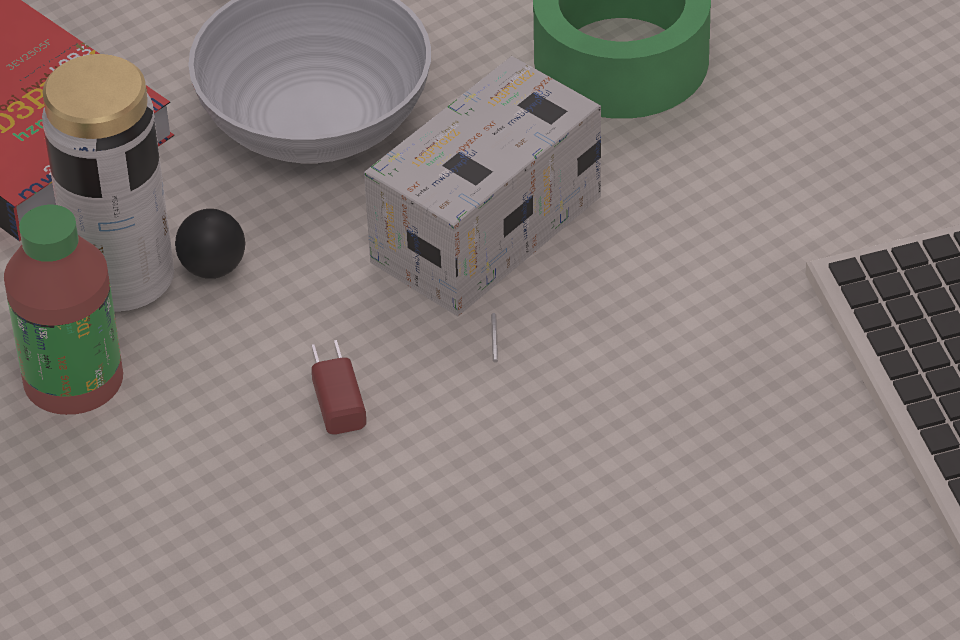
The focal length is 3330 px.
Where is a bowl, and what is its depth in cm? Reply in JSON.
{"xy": [310, 74], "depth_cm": 201.2}
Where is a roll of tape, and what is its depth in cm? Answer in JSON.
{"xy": [625, 64], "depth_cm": 195.4}
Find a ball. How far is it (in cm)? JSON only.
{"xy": [210, 243], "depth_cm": 187.3}
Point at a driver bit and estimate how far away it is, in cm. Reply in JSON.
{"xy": [494, 337], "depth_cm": 186.0}
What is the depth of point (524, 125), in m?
1.876
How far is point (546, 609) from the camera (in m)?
1.728
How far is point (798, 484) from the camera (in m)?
1.783
